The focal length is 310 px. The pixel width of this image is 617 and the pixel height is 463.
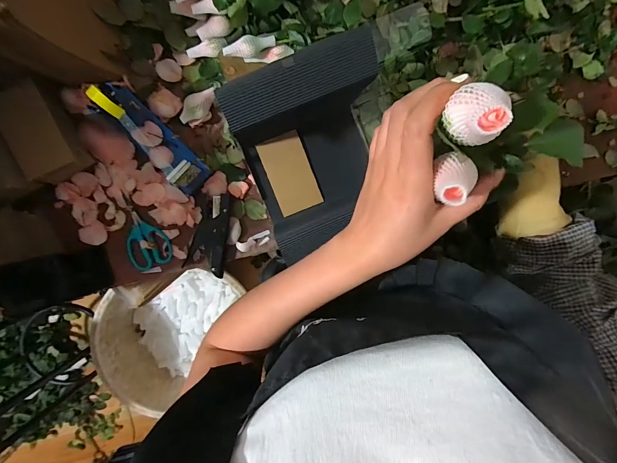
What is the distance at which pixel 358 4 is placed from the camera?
465mm

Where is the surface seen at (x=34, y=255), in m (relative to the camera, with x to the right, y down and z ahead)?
(-0.489, 0.042, 0.547)

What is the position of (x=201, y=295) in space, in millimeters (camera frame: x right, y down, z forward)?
(-427, 259, 1232)

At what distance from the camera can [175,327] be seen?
121.6cm

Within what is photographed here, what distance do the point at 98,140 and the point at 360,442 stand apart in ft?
1.97

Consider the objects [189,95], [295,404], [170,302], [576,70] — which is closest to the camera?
[295,404]

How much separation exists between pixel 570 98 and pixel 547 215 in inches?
18.45

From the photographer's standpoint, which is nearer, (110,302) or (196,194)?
(196,194)

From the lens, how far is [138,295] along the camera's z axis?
2.677 feet

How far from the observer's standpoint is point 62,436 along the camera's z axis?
4.479 ft

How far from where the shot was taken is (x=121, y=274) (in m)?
0.58

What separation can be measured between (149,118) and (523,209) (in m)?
0.57

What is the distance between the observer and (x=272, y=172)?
559mm

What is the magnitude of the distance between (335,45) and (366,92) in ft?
0.68

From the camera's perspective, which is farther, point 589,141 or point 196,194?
point 589,141

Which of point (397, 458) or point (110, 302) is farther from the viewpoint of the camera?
point (110, 302)

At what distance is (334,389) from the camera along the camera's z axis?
8.09 inches

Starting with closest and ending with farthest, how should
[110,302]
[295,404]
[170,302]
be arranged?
[295,404]
[110,302]
[170,302]

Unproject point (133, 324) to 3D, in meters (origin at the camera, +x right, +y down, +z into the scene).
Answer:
(-0.677, 0.362, 1.191)

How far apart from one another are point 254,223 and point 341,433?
0.45 metres

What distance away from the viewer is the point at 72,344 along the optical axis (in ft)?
4.49

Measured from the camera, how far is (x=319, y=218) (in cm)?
45.9

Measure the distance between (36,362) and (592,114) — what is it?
1914 mm
